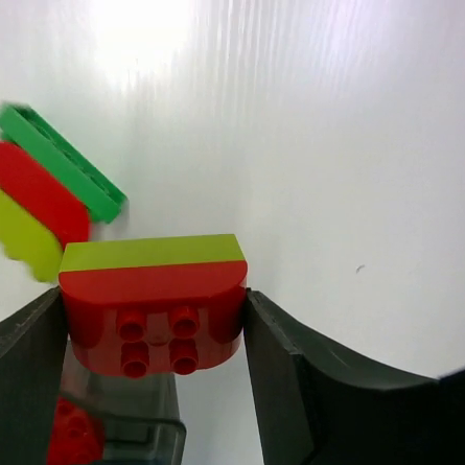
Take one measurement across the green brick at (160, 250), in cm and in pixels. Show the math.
Physical size ≈ 6.1 cm
Edge pixels: (63, 257), (238, 246)
Apparent size = √((238 − 63)² + (257 − 246)²) = 175 px
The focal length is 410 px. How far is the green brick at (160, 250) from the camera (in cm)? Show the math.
Depth = focal length × physical size / apparent size = 410 × 6.1 / 175 = 14.3 cm
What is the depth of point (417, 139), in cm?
21.2
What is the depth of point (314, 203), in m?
0.22
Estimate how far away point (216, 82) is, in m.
0.20
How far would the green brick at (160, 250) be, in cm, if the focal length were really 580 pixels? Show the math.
Depth = focal length × physical size / apparent size = 580 × 6.1 / 175 = 20.2 cm
